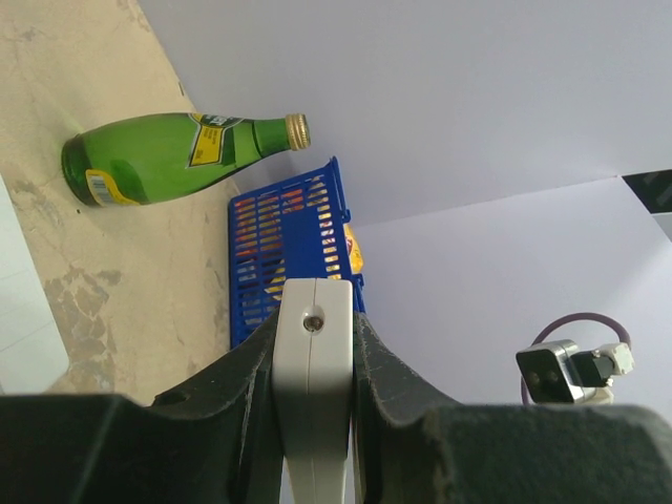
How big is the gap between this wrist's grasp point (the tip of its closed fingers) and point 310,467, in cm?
4.7

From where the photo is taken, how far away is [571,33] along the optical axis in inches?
24.95

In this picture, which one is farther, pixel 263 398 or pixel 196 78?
pixel 196 78

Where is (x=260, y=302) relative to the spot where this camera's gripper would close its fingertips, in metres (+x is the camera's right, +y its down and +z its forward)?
(-0.118, 0.049, 0.484)

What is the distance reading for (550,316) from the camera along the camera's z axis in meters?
0.856

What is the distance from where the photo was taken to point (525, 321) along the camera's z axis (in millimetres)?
856

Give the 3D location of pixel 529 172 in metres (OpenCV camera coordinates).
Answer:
(0.432, -0.191, 0.939)

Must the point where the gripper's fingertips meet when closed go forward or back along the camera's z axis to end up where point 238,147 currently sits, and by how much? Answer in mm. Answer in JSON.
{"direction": "forward", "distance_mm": 166}

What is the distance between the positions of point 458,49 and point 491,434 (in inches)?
27.75

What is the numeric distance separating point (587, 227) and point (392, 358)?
40.23 inches

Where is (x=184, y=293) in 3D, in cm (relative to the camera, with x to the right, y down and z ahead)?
(-18.8, 4.5, 48.4)

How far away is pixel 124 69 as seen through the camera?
434mm

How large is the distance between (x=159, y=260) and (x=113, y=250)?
8.1 cm

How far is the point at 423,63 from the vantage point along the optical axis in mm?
643

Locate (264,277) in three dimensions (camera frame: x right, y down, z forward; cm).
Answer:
(-12.5, 3.6, 65.0)

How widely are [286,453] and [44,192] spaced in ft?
0.890

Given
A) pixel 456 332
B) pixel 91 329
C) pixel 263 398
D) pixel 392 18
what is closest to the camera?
pixel 263 398

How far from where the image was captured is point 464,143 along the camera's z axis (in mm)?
821

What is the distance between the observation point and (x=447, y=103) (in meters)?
0.721

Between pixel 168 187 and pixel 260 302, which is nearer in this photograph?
pixel 168 187

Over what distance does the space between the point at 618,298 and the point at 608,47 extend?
49.6 cm

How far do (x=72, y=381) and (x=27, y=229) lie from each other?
0.106 metres

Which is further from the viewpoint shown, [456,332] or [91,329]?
[456,332]

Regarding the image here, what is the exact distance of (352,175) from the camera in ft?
2.802

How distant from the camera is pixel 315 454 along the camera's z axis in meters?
0.122

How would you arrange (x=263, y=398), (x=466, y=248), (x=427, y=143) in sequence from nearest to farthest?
(x=263, y=398) < (x=427, y=143) < (x=466, y=248)

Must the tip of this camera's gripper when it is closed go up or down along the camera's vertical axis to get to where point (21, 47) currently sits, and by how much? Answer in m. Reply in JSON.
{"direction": "up", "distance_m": 0.171}
